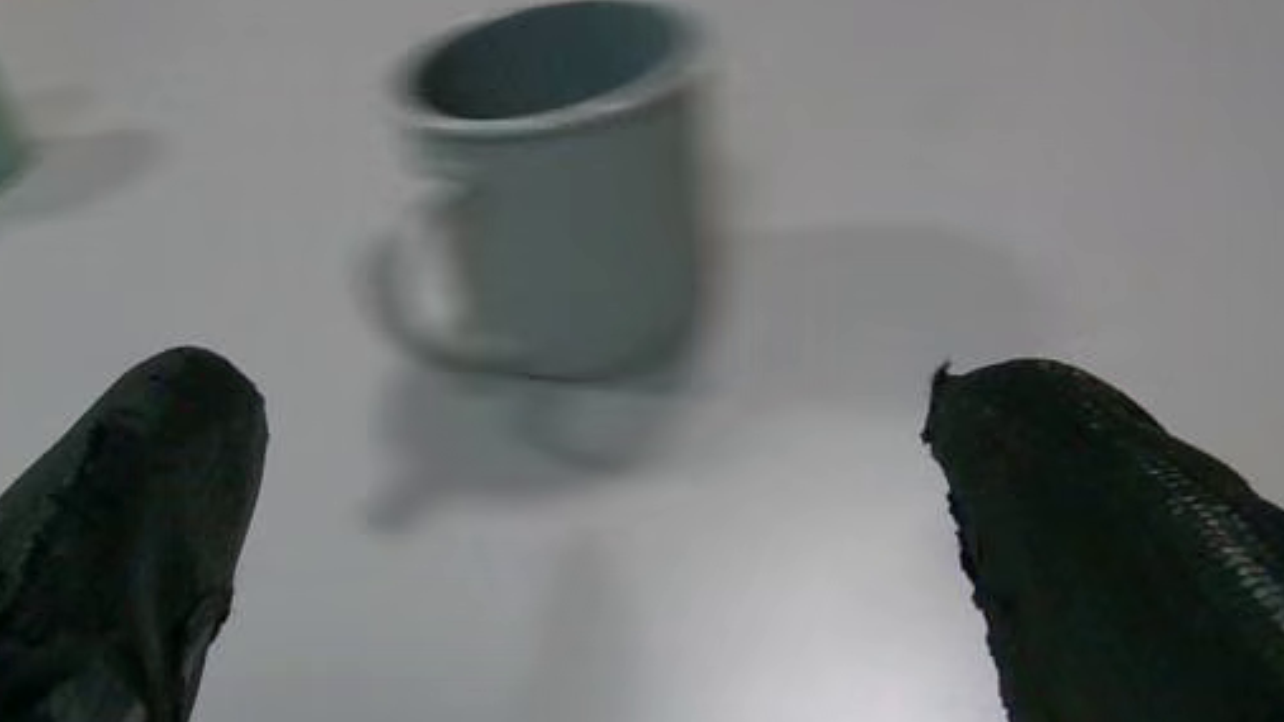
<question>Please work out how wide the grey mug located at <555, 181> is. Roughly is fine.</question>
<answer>The grey mug located at <555, 181> is roughly 3 inches across.</answer>
